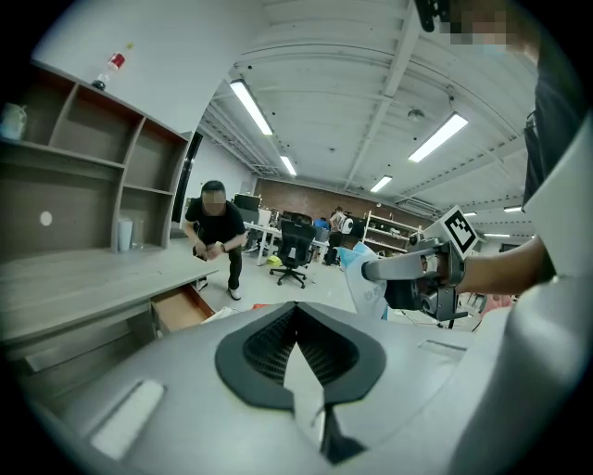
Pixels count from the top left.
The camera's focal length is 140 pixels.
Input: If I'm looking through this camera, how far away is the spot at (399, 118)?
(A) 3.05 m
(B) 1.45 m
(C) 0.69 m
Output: (B)
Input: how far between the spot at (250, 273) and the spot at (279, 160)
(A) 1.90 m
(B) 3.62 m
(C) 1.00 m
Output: (B)
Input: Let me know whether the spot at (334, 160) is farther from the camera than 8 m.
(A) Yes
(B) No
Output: (B)
